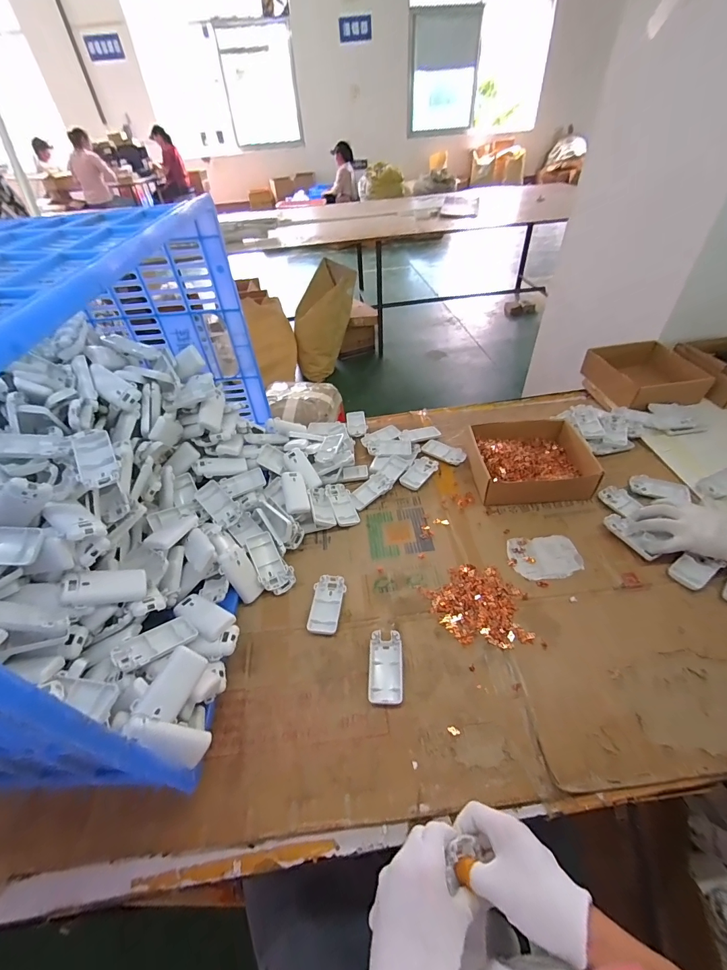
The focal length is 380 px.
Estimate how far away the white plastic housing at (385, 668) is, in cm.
54.0
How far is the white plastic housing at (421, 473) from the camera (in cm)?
80.6
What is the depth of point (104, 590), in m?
0.493
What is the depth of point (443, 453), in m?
0.841
